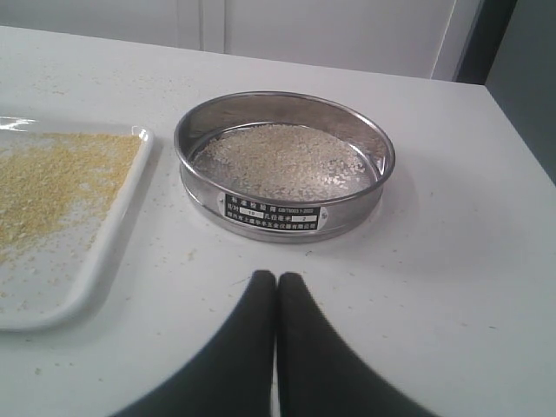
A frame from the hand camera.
- which farther the spot at 368,239 vs the spot at 150,383: spot at 368,239
- distant one of the spot at 220,274, the spot at 98,204: spot at 98,204
- the spot at 526,315 distance from lens (cm): 31.4
- estimated depth of the spot at 528,131 (cm): 54.7
